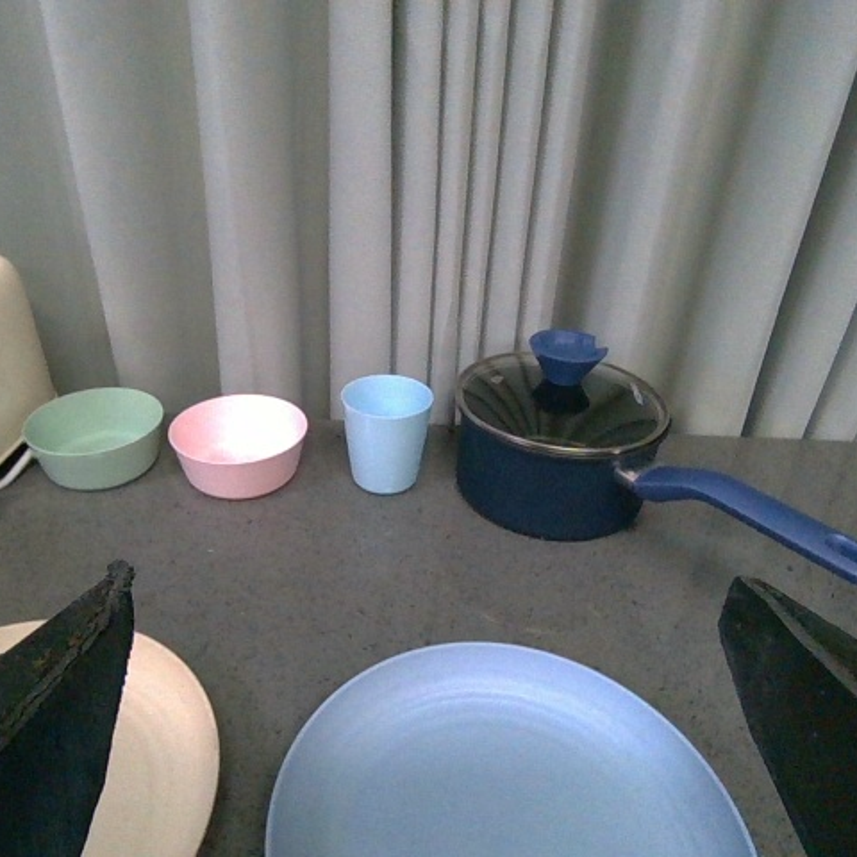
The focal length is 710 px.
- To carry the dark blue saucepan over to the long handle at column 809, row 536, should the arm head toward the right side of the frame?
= yes
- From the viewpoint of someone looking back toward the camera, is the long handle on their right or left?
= left
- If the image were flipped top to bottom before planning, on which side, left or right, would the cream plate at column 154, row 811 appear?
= left
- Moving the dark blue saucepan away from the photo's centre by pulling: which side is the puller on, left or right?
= right
